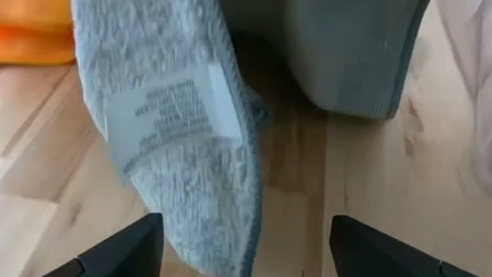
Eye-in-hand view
I need to center on the orange towel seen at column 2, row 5. Shift left or right?
Answer: left
Project the fingertip-to-orange towel vector onto the approach axis: how long is it, in millimeters?
Answer: 151
wrist cam: the orange towel above or below the jaws' center line, how far
[millimeters] Use signs: + is down.
Answer: -77
